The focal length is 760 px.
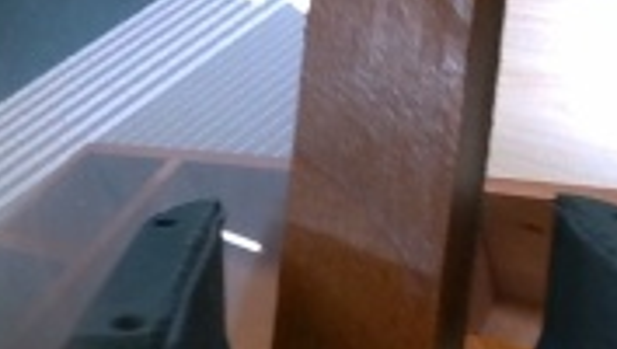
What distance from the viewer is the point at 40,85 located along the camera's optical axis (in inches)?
5.58

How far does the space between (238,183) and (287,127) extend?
11 millimetres

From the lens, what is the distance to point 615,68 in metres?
0.35

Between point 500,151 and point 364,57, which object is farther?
point 500,151

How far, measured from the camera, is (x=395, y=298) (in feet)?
0.26

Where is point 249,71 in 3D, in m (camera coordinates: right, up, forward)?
(-0.008, 0.013, 0.098)

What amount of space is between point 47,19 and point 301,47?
0.221 ft

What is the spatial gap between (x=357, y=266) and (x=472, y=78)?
0.078 feet

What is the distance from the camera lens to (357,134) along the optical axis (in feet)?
0.28

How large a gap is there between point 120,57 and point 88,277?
0.04 m

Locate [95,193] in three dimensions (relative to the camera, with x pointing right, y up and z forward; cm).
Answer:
(-3.5, -0.3, 12.7)

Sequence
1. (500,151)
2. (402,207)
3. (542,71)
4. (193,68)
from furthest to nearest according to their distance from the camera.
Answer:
(542,71)
(500,151)
(193,68)
(402,207)

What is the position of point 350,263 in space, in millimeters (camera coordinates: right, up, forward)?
(5, -10, 84)

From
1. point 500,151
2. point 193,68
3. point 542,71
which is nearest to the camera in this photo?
point 193,68

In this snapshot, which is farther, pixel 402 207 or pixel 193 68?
pixel 193 68

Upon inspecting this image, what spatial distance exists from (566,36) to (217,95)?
32.3cm

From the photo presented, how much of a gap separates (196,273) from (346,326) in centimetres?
1.8

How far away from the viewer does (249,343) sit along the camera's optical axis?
9.4cm

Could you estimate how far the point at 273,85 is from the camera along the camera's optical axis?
0.10 meters

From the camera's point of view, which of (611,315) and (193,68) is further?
(193,68)

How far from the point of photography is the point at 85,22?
0.13 metres

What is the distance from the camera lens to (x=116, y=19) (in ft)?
0.41

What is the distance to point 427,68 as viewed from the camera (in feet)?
0.27
